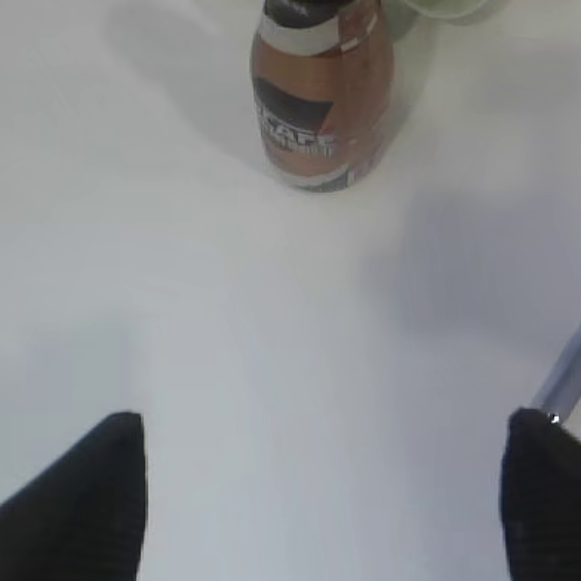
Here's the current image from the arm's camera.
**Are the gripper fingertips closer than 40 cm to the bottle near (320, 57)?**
Yes

